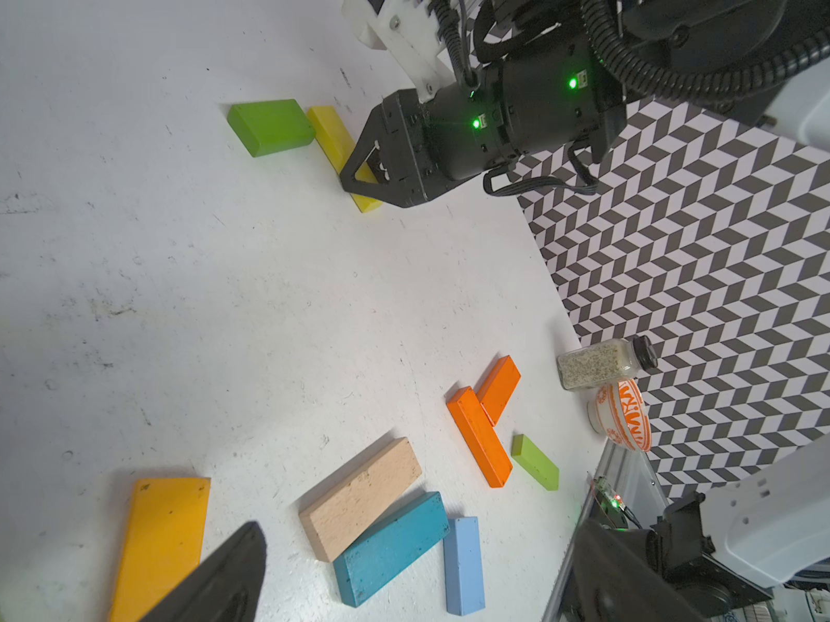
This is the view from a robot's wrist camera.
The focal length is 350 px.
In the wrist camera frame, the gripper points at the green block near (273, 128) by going up.
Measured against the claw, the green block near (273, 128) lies left.
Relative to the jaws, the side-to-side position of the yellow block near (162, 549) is 10 centimeters to the left.
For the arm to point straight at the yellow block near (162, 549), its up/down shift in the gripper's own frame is 6 centimeters down.
